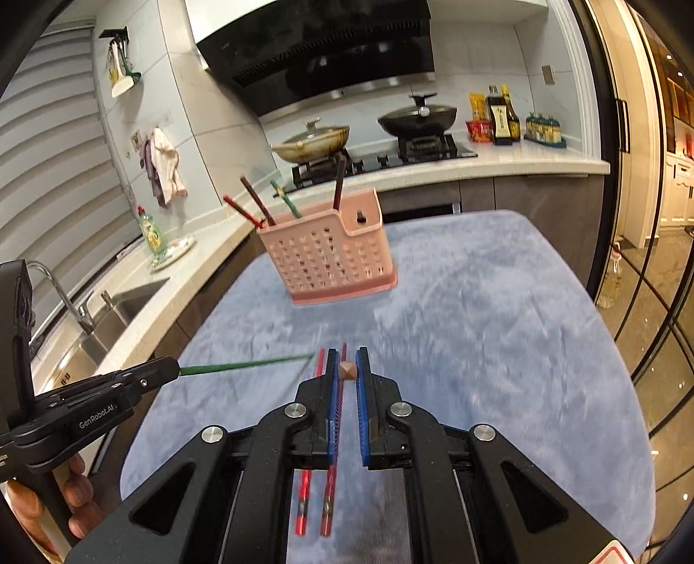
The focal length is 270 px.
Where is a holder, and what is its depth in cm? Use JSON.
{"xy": [330, 256], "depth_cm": 39.0}
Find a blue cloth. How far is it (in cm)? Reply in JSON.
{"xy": [499, 347], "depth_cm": 26.6}
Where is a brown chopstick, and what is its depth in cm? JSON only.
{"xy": [347, 370], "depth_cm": 11.8}
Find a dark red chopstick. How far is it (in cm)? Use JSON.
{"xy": [328, 508], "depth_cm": 18.2}
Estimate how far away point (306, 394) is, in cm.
8.9
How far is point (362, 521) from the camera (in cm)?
16.7
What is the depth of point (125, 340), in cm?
40.7
